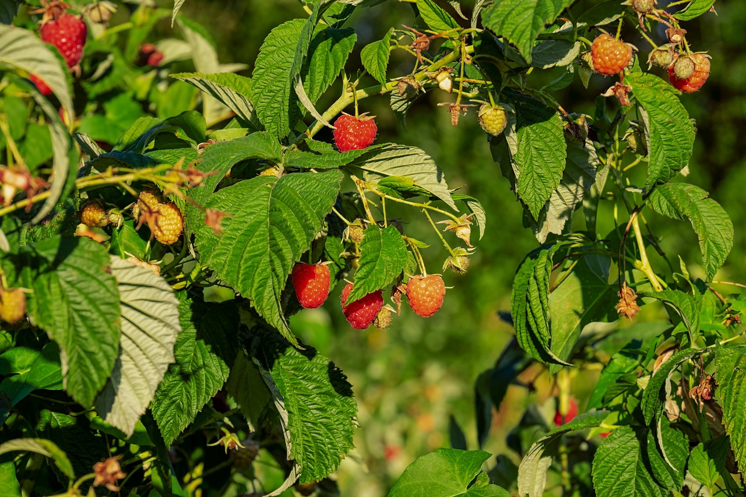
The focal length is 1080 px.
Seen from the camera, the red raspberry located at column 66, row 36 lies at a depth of 0.493 metres.
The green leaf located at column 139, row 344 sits 0.448 metres from the camera.
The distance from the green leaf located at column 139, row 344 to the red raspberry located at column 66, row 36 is 0.150 metres.
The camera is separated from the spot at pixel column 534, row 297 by 0.581 metres.
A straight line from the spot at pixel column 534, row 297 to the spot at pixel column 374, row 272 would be 0.125 metres long.
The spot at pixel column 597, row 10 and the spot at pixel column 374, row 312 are 0.187 metres apart.
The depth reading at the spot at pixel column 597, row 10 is 0.531 metres.
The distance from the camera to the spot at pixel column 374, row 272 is 0.492 metres.
